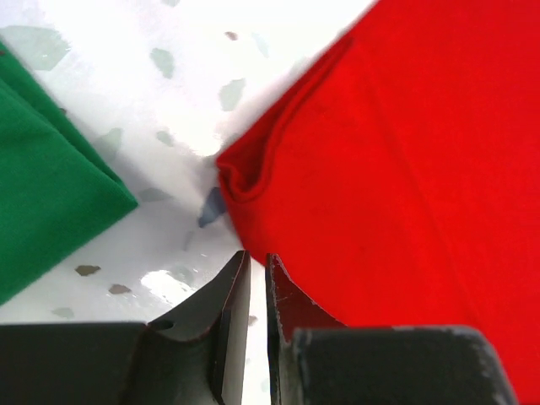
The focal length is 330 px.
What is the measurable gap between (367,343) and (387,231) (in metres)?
0.185

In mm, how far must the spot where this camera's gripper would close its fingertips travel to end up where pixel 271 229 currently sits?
24

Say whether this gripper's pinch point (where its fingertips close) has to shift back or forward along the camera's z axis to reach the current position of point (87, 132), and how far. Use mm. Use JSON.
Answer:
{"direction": "back", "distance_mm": 23}

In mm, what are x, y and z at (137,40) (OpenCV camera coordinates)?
(-53, -63, 124)

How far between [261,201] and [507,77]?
0.195 metres

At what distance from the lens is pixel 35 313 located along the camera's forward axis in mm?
133

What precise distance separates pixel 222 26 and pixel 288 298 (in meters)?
0.113

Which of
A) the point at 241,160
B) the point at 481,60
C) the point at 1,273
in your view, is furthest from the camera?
the point at 481,60

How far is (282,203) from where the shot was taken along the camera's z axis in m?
0.167

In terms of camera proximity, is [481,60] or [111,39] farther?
[481,60]

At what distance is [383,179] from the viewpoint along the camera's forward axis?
194 mm

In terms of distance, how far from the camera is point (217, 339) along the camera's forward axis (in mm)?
71

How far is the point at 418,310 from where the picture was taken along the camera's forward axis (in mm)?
244

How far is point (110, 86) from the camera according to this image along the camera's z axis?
0.124 m

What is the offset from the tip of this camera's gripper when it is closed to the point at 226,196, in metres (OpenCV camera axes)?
(-0.014, -0.029, 0.004)

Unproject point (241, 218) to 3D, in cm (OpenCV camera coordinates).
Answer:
(-1.6, 0.6, 16.0)

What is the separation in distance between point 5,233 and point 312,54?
14.1cm

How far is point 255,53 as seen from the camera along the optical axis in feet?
0.477

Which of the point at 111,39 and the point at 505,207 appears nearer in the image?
the point at 111,39

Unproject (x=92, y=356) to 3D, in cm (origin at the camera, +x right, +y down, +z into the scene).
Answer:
(-1.8, 1.5, 3.1)

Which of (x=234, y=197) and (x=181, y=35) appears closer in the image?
(x=181, y=35)

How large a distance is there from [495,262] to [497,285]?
27mm

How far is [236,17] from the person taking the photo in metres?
0.138

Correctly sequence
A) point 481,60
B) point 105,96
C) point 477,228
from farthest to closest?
point 477,228 → point 481,60 → point 105,96

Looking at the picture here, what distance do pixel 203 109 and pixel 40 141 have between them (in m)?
0.062

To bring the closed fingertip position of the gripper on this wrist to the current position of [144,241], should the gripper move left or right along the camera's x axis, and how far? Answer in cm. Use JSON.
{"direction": "left", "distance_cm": 5.0}

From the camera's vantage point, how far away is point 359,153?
18.1 centimetres
